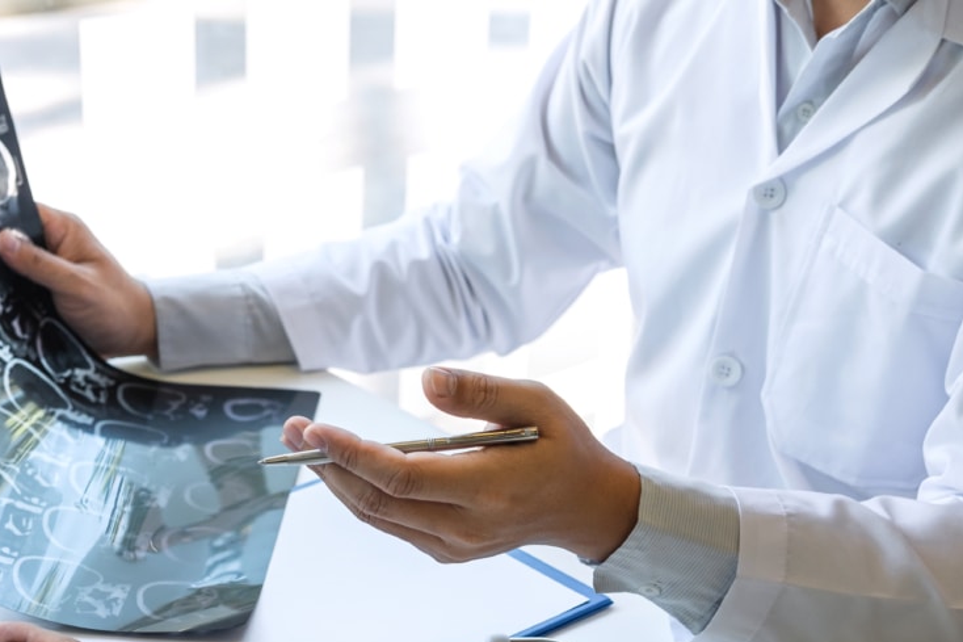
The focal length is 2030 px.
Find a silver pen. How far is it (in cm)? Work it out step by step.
Location: (425, 445)
Opposite edges: (259, 461), (538, 432)
Size in pixels = √((538 − 259)² + (461 − 432)²) = 281 px
True size ≈ 13.4 cm
Depth = focal length × true size ÷ size in pixels = 2030 × 13.4 ÷ 281 = 96.8 cm
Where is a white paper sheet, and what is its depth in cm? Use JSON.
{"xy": [326, 628], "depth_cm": 103.0}
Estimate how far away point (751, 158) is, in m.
1.205
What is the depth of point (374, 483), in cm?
95.1
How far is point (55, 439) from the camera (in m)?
1.166
